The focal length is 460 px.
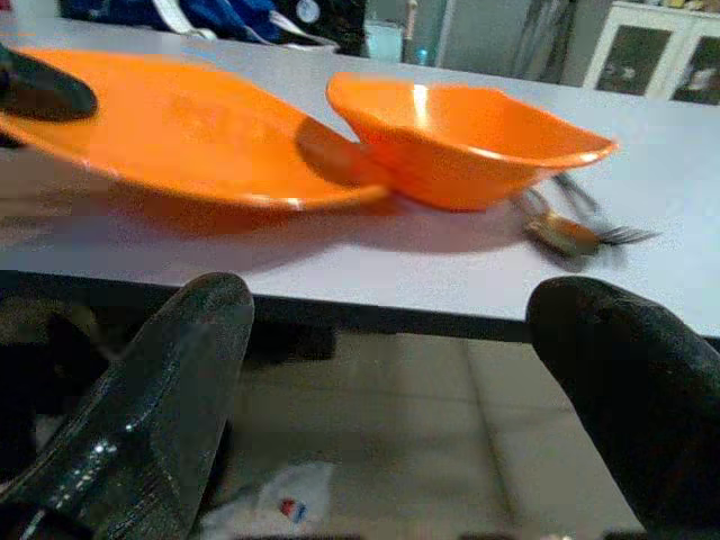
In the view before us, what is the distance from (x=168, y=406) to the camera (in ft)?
0.20

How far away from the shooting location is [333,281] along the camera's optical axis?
22.1cm

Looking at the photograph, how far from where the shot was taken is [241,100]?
345 millimetres

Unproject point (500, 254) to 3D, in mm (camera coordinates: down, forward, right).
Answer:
(-5, 259, 78)

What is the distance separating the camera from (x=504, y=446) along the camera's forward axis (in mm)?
851

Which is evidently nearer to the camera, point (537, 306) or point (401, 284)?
point (537, 306)

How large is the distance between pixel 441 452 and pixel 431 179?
69.6cm

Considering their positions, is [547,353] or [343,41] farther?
[343,41]

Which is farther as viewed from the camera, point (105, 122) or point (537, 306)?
point (105, 122)

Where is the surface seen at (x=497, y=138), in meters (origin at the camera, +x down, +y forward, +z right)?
(-0.100, 0.361, 0.107)

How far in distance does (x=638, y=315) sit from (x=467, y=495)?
0.82 meters

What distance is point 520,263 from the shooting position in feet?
0.83

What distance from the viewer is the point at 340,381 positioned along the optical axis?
91.5cm

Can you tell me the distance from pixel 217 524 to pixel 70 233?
589 millimetres

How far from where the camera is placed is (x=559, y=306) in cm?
9.0

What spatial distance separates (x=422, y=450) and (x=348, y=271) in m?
0.70

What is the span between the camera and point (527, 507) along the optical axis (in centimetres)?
77.6
